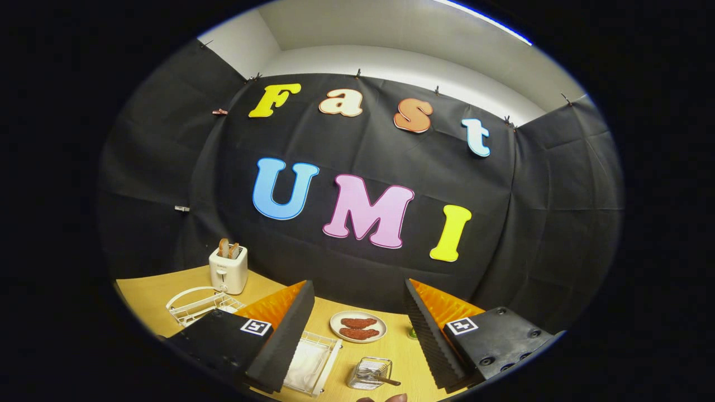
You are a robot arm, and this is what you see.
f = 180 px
[request] Tell me whether the spot at (458,157) is closer to the camera than the white toaster at (228,268).
(a) Yes
(b) No
[reply] (b) No
[request] Tell me whether the beige plate at (358,326) is closer to the camera than the spot at (257,198).
(a) Yes
(b) No
[reply] (a) Yes
[request] Tell me whether the spot at (368,278) is closer to the camera than the spot at (217,263).
(a) No
(b) Yes
[reply] (a) No
[request] Along the viewing direction, how far away is the spot at (356,266)?
(a) 53.3 centimeters
(b) 76.2 centimeters
(c) 26.1 centimeters
(d) 37.3 centimeters
[reply] (b) 76.2 centimeters
[request] Could you estimate how far the spot at (479,186) is from the camera?
(a) 47.4 centimeters
(b) 17.5 centimeters
(c) 77.9 centimeters
(d) 28.8 centimeters
[reply] (c) 77.9 centimeters
[request] Camera distance of the spot at (435,262)?
(a) 52.1 centimeters
(b) 76.3 centimeters
[reply] (b) 76.3 centimeters
